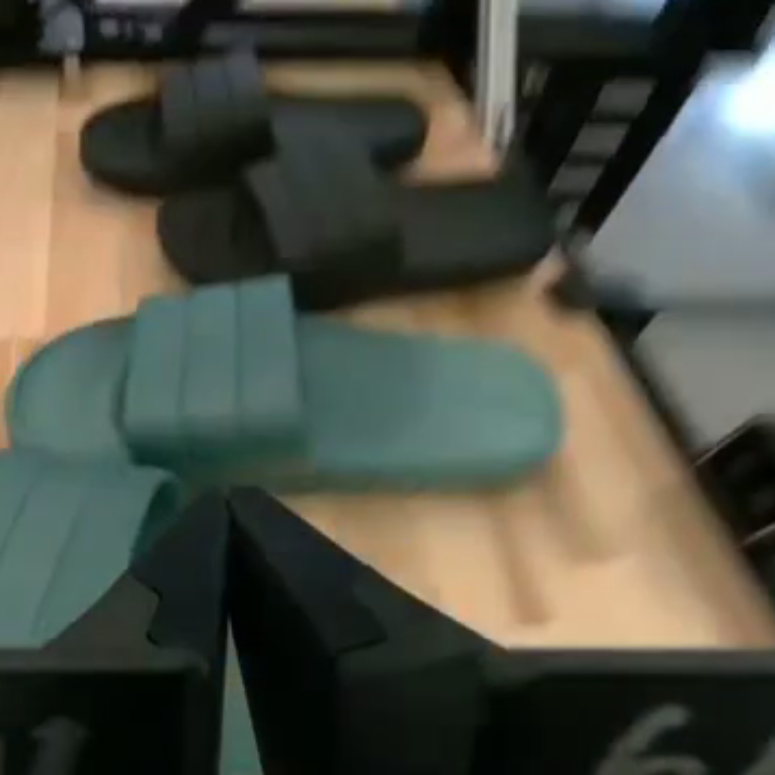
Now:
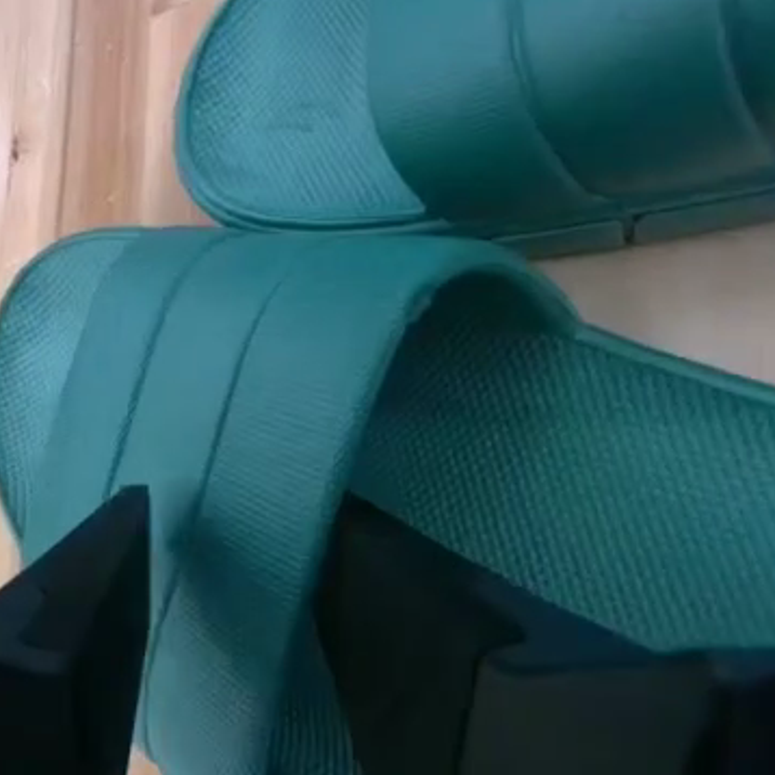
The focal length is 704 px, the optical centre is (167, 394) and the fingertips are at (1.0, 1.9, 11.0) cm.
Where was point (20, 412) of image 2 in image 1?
out of view
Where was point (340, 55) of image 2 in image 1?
[95, 392]
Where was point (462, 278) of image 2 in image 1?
[166, 487]
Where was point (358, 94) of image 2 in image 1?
[106, 412]
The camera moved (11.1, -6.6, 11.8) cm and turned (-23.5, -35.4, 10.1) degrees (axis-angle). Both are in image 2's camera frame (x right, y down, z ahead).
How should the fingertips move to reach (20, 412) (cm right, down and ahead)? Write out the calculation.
Match in image 1: out of view, so can't triangulate
Depth by eye ≈ 18.3 cm
Right of the camera = (x − centre x) × depth / focal length = (20 − 167) × 18.3 / 704 = -3.8 cm
Down from the camera = (y − centre y) × depth / focal length = (412 − 394) × 18.3 / 704 = 0.5 cm
Offset = (right, down, depth) − fingertips = (-3.8, 0.5, 18.3) − (1.0, 1.9, 11.0) = (-4.8, -1.4, 7.3) cm
Would the fingertips close on that exact spot? no
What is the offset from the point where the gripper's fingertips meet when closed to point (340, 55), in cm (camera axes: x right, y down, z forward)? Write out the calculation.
Match in image 1: (95, 392)
Lens distortion: small
With the camera's turn undone = (95, 392) rotated by (23.5, 35.4, -10.1) degrees = (557, 22)
Parallax in x = 557 − 340 = 217 px
Pixels from centre = 557 − 167 = 390 px
Depth = (focal length × move right − pixels from centre × move ahead) / parallax = (704 × 11.1 − 390 × 11.8) / 217 = (7814.4 − 4602) / 217 = 3212.4 / 217 = 14.8 cm
Right of the camera = (x − centre x) × depth / focal length = (340 − 167) × 14.8 / 704 = 3.6 cm
Down from the camera = (y − centre y) × depth / focal length = (55 − 394) × 14.8 / 704 = -7.1 cm
Offset = (right, down, depth) − fingertips = (3.6, -7.1, 14.8) − (1.0, 1.9, 11.0) = (2.6, -9.0, 3.8) cm
Would the fingertips close on that exact spot? no
